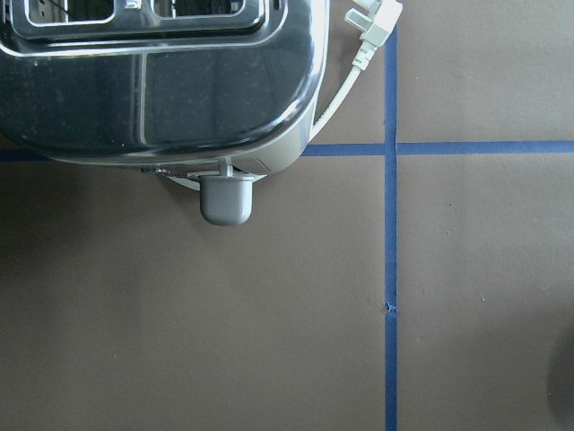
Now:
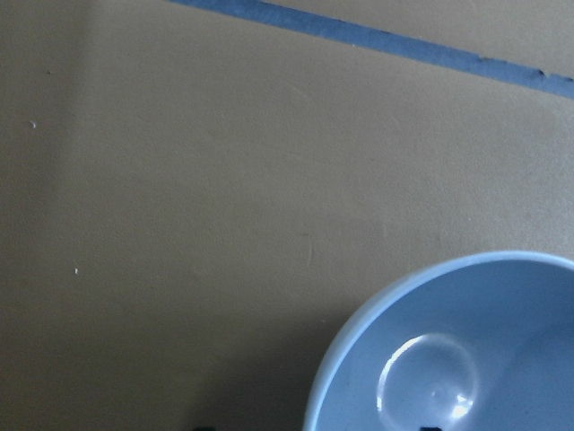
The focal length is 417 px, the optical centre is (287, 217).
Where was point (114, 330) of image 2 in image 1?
[507, 325]
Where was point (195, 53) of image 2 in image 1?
[520, 177]
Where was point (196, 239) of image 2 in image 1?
[539, 272]
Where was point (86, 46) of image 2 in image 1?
[465, 186]
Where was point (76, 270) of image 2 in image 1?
[483, 299]
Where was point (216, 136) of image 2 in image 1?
[539, 217]
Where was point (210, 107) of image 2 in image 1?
[533, 203]
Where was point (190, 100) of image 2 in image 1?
[522, 202]
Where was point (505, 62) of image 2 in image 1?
out of view
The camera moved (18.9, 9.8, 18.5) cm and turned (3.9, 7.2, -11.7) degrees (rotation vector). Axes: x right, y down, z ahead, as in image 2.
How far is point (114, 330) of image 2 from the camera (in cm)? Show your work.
In image 1: (507, 325)
Lens distortion: small
With the camera's turn undone = (507, 325) rotated by (-3.9, -7.2, 11.7) degrees = (420, 385)
Disparity in x = 420 - 114 = 306 px
Pixels from centre = 420 - 287 = 133 px
Depth = (focal length * move right - pixels from centre * move ahead) / disparity = (417 * 18.9 - 133 * 18.5) / 306 = (7881.3 - 2460.5) / 306 = 5420.8 / 306 = 17.7 cm
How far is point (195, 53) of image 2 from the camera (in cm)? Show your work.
In image 1: (520, 177)
Lens distortion: small
With the camera's turn undone = (520, 177) rotated by (-3.9, -7.2, 11.7) degrees = (456, 247)
Disparity in x = 456 - 195 = 261 px
Pixels from centre = 456 - 287 = 169 px
Depth = (focal length * move right - pixels from centre * move ahead) / disparity = (417 * 18.9 - 169 * 18.5) / 261 = (7881.3 - 3126.5) / 261 = 4754.8 / 261 = 18.2 cm
